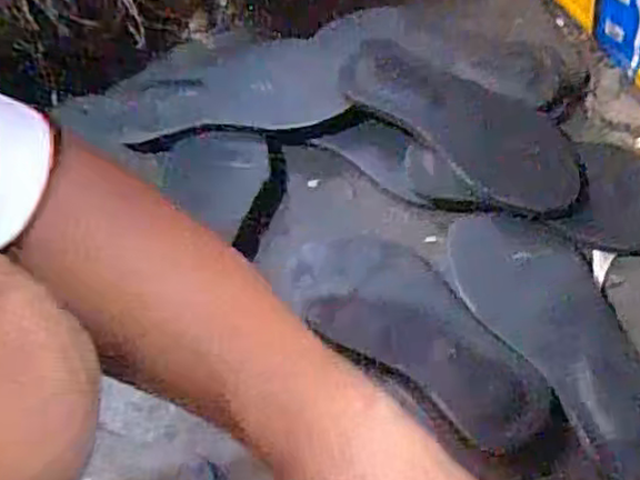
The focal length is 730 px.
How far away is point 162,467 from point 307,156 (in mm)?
277

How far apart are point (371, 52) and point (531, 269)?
0.258 meters

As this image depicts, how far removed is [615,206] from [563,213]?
43 mm

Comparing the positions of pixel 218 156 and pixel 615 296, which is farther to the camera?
pixel 218 156

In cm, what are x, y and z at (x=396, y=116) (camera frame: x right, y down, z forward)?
(6.8, -11.1, 64.5)

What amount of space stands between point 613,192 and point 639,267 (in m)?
0.069

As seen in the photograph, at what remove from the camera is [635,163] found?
58.8 centimetres

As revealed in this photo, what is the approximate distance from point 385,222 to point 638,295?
217 millimetres

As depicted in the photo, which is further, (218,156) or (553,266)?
(218,156)

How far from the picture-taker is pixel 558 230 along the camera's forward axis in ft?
1.912

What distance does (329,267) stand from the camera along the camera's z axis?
2.024ft

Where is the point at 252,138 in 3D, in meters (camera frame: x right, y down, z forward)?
(-0.059, -0.093, 0.675)

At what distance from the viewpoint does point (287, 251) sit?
63.3 centimetres

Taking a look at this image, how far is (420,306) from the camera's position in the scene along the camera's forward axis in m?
0.583

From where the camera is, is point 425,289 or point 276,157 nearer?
point 425,289

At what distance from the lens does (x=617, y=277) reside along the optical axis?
0.552 meters

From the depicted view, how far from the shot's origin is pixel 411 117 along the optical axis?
641 mm

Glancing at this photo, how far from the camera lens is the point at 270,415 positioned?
1.044ft

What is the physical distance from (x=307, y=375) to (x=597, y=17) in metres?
0.467

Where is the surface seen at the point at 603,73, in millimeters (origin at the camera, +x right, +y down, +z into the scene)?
(263, -155, 636)

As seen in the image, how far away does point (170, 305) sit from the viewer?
33.7cm
